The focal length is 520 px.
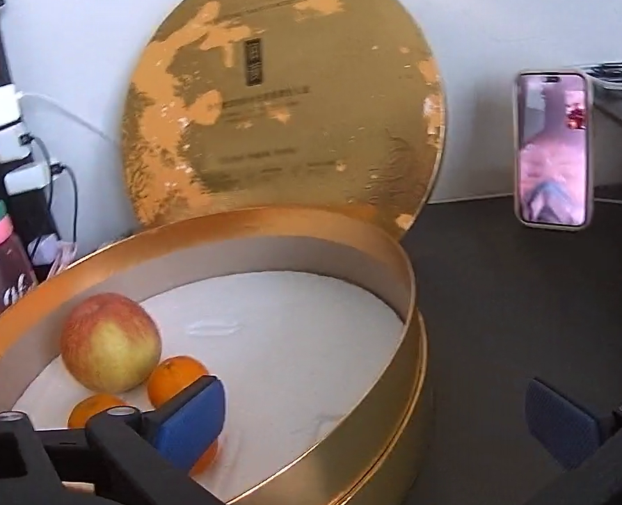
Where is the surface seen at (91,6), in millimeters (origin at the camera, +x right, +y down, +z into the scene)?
(-300, -320, 585)

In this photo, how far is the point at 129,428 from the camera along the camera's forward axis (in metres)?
0.085

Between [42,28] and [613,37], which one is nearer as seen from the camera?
[613,37]

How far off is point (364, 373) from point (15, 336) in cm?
31.8

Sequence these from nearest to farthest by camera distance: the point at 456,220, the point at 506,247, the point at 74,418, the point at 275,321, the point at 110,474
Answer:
the point at 110,474
the point at 74,418
the point at 275,321
the point at 506,247
the point at 456,220

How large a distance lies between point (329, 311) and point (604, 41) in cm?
43.5

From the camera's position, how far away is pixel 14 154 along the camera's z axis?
58.4cm

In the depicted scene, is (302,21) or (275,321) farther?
(302,21)

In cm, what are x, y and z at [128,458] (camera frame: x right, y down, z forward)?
(-3.0, 3.2, 7.4)

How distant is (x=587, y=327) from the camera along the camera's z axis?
0.342 m

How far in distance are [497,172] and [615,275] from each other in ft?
0.758

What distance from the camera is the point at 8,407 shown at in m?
0.388

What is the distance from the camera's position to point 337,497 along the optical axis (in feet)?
0.704

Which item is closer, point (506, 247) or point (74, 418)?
point (74, 418)

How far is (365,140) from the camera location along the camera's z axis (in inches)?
18.60

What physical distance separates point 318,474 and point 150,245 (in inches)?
13.94

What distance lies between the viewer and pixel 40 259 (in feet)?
2.073

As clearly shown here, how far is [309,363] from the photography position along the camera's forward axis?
14.42 inches

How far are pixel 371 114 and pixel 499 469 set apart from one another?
0.331 meters

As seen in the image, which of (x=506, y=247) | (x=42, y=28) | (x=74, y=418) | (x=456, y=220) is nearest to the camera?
(x=74, y=418)

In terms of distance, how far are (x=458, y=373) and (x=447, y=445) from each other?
0.068 m

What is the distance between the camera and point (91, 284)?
0.481 metres

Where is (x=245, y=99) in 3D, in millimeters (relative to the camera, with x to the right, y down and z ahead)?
(-69, -155, 510)
